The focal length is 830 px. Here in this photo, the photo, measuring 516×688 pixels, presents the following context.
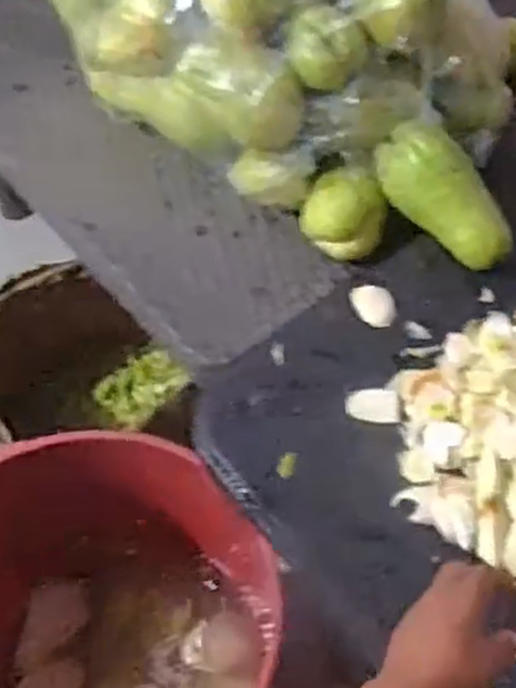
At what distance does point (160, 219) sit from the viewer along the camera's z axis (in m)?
1.011

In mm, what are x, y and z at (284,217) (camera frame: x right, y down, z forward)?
(32, -146, 976)

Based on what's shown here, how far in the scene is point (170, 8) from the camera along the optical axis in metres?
0.868

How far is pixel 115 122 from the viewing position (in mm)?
1095

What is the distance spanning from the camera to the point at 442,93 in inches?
34.89

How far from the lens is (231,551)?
121.9 centimetres

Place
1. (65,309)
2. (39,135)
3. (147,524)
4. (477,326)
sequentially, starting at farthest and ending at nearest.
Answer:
(65,309) > (147,524) > (39,135) > (477,326)

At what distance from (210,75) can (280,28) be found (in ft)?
0.276

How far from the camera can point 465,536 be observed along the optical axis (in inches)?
28.01

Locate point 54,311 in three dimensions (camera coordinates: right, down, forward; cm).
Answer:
(-35.0, -5.4, 148.5)

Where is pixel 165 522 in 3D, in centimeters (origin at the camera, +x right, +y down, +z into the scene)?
(-13.7, 26.6, 124.5)

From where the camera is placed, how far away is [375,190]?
2.896ft

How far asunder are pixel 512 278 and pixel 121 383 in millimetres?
790

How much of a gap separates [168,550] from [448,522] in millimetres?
608

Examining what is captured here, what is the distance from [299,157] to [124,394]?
0.776 meters

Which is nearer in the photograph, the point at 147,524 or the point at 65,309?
the point at 147,524

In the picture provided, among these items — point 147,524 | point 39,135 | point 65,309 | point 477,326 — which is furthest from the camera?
point 65,309

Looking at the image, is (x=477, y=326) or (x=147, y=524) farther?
(x=147, y=524)

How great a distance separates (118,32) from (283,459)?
47.9cm

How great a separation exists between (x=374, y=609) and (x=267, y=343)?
28.4 cm

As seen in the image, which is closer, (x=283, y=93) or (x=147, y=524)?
(x=283, y=93)

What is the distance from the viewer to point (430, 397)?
2.570 feet

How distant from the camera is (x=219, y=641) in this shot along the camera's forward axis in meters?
1.198
